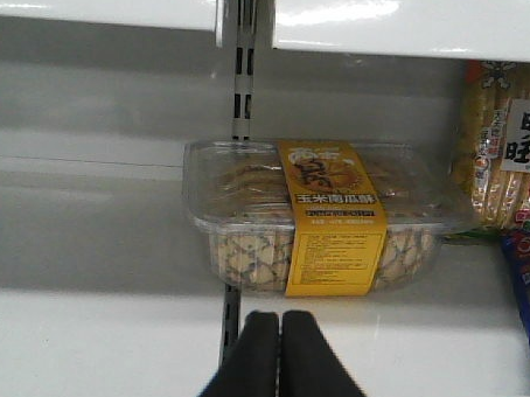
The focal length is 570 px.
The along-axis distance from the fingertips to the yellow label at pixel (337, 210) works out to 32.0 cm.
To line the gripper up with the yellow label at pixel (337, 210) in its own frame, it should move 4.6 cm to the right and 9.2 cm down.
